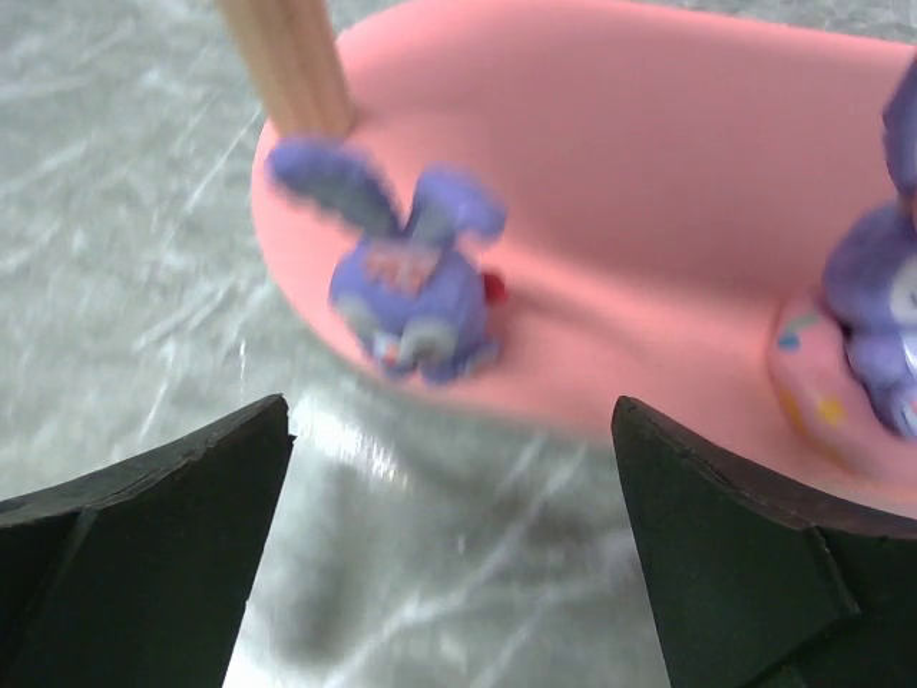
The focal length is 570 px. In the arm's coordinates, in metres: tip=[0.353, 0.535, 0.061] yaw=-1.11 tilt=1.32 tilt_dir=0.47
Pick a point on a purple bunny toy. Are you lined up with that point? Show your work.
Purple bunny toy: at (870, 271)
Going straight down, the gripper lands at: (458, 448)
Error right in the picture ≈ 0.099 m
Error up in the picture ≈ 0.022 m
Picture right, in the arm's axes = (cos(yaw), sin(yaw)) = (cos(-1.11), sin(-1.11)) = (0.445, -0.896)
Picture up, in the arm's axes = (-sin(yaw), cos(yaw)) = (0.896, 0.445)
Move = error right × picture right + error up × picture up = 0.099 × (0.445, -0.896) + 0.022 × (0.896, 0.445) = (0.064, -0.079) m
Goal = tip + move = (0.353, 0.535) + (0.064, -0.079) = (0.417, 0.456) m
Length of the move = √(0.064² + (-0.079)²) = 0.102 m
Lined up (within 0.02 m)? 0.102 ≥ 0.02, so no
